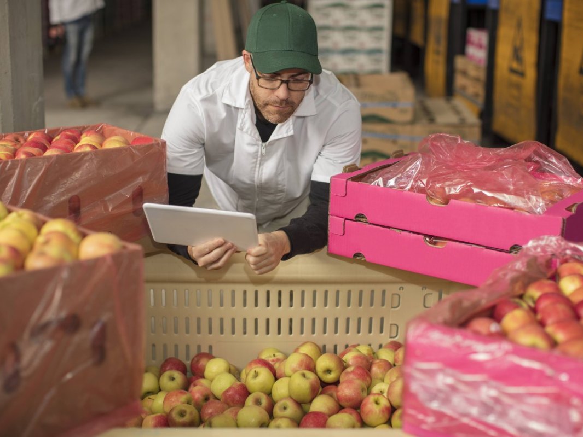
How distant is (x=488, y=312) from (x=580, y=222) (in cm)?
61

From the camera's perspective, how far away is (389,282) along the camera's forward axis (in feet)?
7.88

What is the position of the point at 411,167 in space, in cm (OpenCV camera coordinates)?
(38, -16, 233)

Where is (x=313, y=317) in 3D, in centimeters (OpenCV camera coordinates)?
(7, 33, 246)

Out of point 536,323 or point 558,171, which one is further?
point 558,171

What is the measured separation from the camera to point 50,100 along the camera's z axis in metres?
9.51

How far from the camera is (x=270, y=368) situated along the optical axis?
94.4 inches

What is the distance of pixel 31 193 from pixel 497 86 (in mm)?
6594

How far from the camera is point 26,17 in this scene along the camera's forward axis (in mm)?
3291

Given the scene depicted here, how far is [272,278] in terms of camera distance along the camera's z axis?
7.74 feet

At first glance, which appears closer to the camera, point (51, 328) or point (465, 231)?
point (51, 328)

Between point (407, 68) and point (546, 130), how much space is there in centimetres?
750

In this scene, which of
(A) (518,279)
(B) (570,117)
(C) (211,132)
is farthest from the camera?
(B) (570,117)

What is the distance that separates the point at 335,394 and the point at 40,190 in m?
1.07

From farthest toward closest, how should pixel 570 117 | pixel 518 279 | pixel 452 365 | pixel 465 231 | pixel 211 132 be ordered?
pixel 570 117, pixel 211 132, pixel 465 231, pixel 518 279, pixel 452 365

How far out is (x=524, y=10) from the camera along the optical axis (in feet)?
22.6

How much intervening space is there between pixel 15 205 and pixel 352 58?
6.04 meters

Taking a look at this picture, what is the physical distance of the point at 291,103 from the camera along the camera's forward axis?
2377 mm

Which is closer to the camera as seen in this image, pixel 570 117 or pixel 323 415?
pixel 323 415

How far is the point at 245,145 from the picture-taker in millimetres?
2641

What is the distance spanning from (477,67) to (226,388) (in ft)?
22.6

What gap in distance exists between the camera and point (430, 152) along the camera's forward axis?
240 centimetres

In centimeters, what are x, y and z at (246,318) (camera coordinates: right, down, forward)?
(-15, 32, 244)
